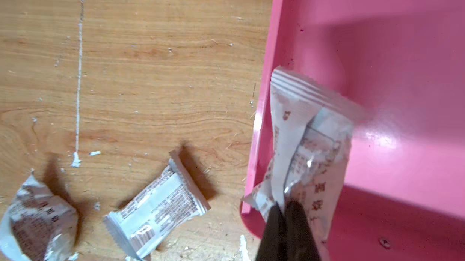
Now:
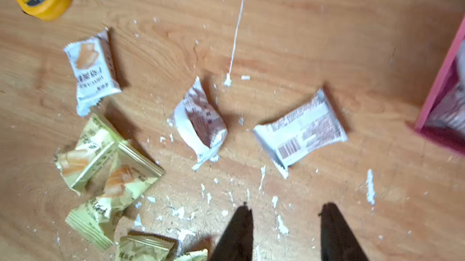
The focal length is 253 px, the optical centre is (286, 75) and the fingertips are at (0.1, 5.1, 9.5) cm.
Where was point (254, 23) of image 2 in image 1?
[96, 84]
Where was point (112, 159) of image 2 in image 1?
out of view
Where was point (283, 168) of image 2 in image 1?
[140, 260]
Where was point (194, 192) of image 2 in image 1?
out of view
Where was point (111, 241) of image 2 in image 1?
out of view
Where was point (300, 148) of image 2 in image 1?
[154, 234]
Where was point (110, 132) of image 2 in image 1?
out of view
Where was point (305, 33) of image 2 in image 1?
[155, 87]
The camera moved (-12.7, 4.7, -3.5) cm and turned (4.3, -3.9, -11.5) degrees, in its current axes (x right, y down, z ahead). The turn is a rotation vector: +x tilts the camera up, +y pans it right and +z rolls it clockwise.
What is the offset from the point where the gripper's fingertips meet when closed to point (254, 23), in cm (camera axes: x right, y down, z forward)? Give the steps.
Match in image 1: (96, 84)
Lens distortion: small
Corrected for the turn = (96, 84) rotated by (-4.3, 3.9, 11.5) degrees = (122, 67)
Disparity in x = 122 - 254 = -132 px
Pixels from centre = 122 - 286 = -164 px
Depth = (focal length * move right - pixels from centre * move ahead) / disparity = (253 * (-12.7) - (-164) * (-3.5)) / (-132) = (-3213.1 - 574) / (-132) = -3787.1 / (-132) = 28.7 cm
Right of the camera ~ -3.6 cm
Down from the camera ~ -5.5 cm
From the fingertips = (right, down, depth) - fingertips = (-3.6, -5.5, 28.7) - (0.1, 5.1, 9.5) = (-3.7, -10.6, 19.2) cm
Between the fingers? no
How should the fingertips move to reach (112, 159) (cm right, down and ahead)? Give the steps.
Match in image 1: out of view, so can't triangulate
Depth by eye ~ 26.1 cm
Right of the camera ~ -18.0 cm
Down from the camera ~ 8.2 cm
From the fingertips = (right, down, depth) - fingertips = (-18.0, 8.2, 26.1) - (0.1, 5.1, 9.5) = (-18.1, 3.1, 16.6) cm
Between the fingers? no
